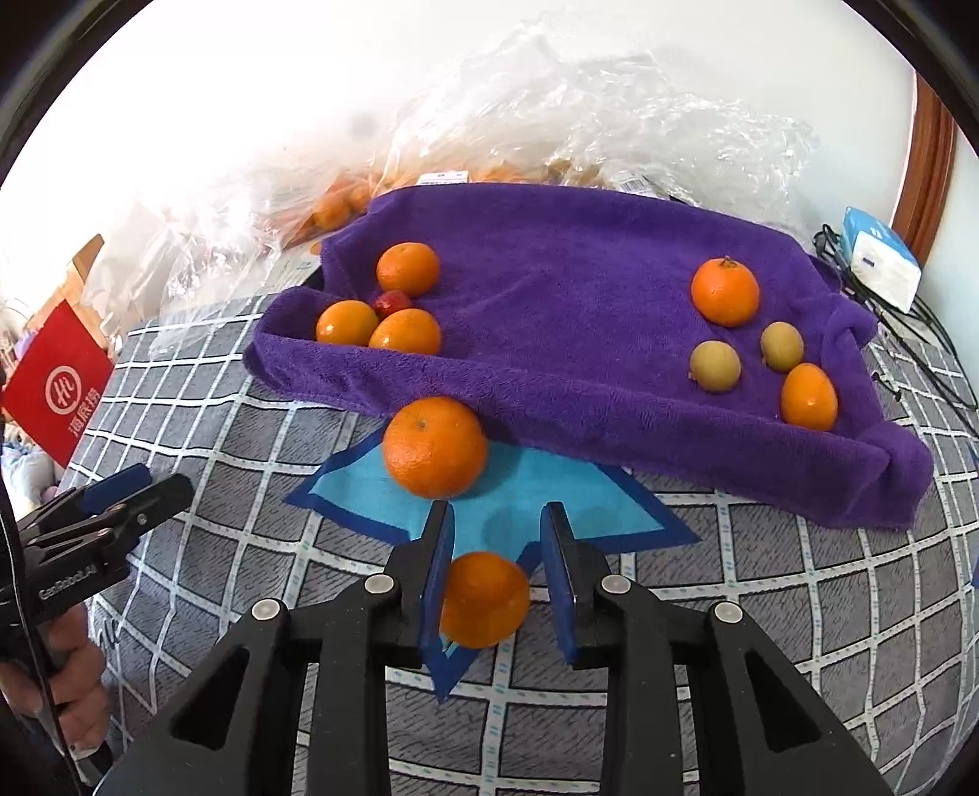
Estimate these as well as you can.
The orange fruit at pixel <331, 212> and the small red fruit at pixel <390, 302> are 9 in apart.
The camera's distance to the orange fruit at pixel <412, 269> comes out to 8 in.
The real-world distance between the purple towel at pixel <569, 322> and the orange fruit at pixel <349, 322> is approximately 5 in.
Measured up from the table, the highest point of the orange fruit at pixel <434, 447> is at 1 in.
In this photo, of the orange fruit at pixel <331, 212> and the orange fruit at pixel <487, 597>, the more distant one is the orange fruit at pixel <331, 212>.
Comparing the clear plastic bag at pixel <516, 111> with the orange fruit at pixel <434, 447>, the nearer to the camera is the orange fruit.
